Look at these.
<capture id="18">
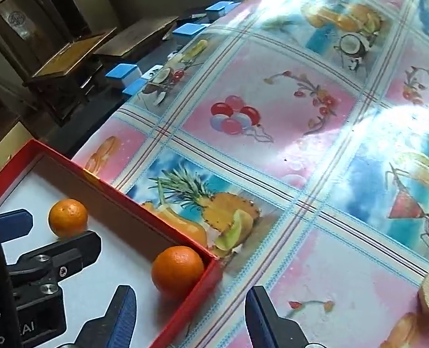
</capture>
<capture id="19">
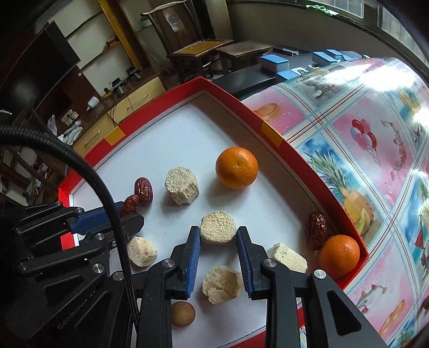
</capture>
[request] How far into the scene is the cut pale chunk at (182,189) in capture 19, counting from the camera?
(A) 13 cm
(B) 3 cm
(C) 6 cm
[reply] (A) 13 cm
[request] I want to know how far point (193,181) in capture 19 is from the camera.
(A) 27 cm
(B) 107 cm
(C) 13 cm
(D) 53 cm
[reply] (C) 13 cm
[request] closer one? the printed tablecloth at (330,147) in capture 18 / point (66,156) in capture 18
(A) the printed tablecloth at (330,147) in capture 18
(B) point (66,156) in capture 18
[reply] (A) the printed tablecloth at (330,147) in capture 18
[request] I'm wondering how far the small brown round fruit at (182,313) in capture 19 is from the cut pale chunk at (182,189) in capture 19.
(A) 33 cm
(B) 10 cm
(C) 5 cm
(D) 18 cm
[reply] (B) 10 cm
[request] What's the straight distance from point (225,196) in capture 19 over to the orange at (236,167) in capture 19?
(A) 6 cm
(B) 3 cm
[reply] (B) 3 cm
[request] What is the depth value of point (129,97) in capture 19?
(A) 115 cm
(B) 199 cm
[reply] (A) 115 cm
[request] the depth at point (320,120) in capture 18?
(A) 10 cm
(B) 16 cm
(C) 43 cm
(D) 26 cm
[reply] (D) 26 cm
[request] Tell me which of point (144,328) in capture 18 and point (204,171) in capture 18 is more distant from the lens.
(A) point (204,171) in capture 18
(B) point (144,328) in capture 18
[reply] (A) point (204,171) in capture 18
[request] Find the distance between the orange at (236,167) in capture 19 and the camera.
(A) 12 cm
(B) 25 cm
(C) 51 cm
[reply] (A) 12 cm
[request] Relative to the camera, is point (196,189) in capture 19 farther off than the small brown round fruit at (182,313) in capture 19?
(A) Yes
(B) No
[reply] (A) Yes
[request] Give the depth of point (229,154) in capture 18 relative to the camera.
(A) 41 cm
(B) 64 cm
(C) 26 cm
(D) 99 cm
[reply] (C) 26 cm
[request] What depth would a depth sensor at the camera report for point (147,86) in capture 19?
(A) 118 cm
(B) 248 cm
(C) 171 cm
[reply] (A) 118 cm
